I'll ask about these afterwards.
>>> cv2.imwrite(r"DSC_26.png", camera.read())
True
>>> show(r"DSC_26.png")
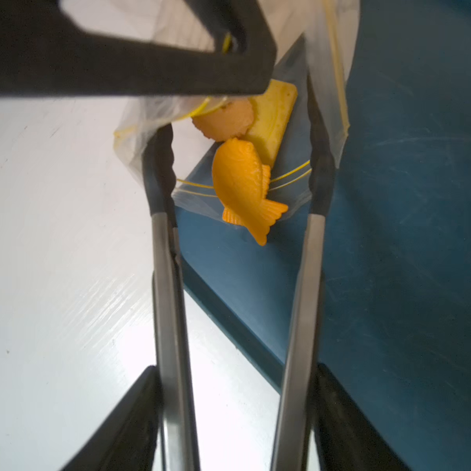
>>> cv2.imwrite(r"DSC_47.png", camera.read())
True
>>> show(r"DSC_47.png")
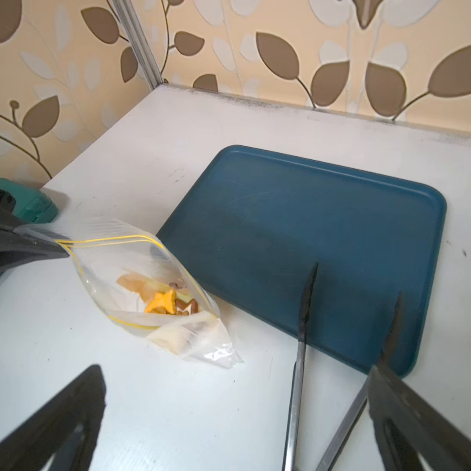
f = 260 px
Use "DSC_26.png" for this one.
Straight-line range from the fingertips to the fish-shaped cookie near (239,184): 0.103 m.
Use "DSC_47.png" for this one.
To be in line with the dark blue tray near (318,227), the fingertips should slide 0.126 m to the right.
